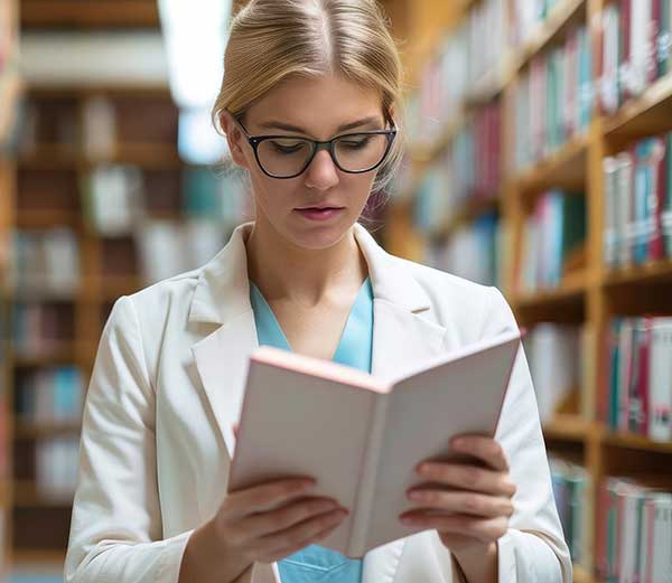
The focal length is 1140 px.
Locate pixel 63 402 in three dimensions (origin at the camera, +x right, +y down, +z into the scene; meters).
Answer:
(-1.69, 0.69, 7.04)

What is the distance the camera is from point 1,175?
19.2 ft

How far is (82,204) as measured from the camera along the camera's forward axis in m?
7.28

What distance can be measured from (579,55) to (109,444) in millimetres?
2079

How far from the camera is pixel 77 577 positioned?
1.42 m

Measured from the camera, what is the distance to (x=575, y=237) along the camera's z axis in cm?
338

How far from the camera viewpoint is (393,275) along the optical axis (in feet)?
5.24

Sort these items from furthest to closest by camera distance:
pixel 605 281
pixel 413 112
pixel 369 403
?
pixel 413 112 → pixel 605 281 → pixel 369 403

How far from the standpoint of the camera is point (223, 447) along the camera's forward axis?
1.44m

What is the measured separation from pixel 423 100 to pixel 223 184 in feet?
5.39

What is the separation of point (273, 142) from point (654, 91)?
1.26 metres

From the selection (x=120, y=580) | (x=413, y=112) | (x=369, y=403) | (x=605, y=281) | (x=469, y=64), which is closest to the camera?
(x=369, y=403)

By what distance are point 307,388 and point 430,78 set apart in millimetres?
4779

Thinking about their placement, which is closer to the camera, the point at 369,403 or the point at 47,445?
the point at 369,403

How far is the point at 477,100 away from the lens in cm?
446

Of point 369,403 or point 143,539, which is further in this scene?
point 143,539

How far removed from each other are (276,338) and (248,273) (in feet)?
0.39

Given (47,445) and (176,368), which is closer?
(176,368)

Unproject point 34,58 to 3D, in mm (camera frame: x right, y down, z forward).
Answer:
(-1898, -1465, 7145)

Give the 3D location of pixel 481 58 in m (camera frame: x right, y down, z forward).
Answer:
(0.57, -0.92, 4.46)

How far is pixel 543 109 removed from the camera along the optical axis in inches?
137

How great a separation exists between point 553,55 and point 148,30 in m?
4.54

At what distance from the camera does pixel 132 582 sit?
4.51 ft
